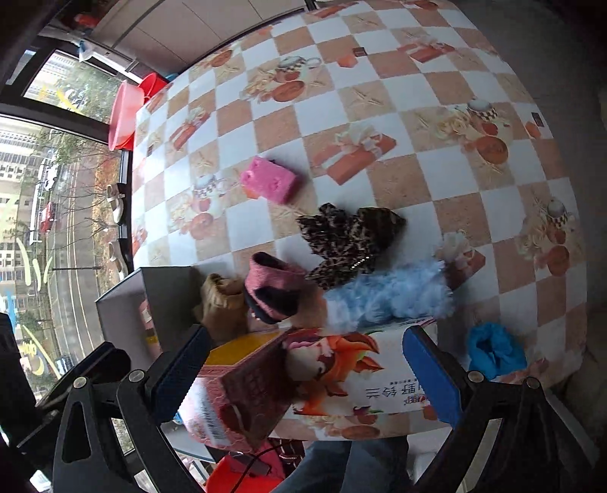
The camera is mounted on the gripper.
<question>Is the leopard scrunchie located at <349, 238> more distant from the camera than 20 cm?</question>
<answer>Yep</answer>
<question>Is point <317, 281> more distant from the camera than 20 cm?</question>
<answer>Yep</answer>
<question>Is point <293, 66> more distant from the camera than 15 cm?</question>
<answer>Yep</answer>
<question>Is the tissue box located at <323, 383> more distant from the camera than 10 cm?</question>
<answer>Yep</answer>
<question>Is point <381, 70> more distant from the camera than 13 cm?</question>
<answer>Yep</answer>
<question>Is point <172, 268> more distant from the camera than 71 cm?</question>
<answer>Nope</answer>
